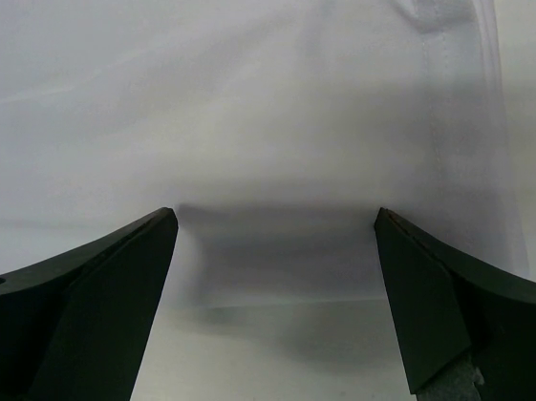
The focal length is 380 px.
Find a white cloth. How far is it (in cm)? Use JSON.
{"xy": [341, 100], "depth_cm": 14.0}
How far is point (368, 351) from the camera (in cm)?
16.4
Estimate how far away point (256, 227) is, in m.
0.160
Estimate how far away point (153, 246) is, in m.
0.126
